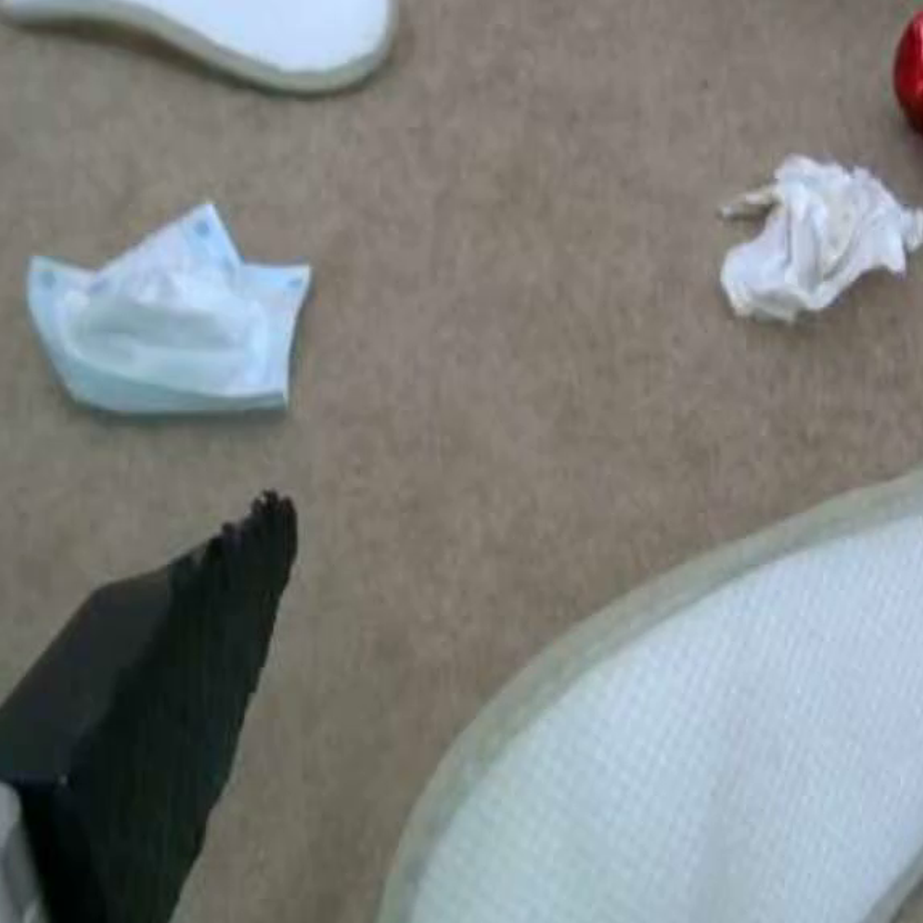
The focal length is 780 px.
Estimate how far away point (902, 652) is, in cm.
24.6
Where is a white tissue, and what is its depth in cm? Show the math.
Location: (840, 225)
Endpoints: (722, 271), (891, 195)
Size in the image = sqrt((891 - 722)**2 + (271 - 195)**2) = 185 px
Physical size ~ 9.8 cm
Depth = focal length * physical size / size in the image = 780 * 9.8 / 185 = 41.3 cm
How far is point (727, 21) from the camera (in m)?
0.553
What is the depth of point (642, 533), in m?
0.331
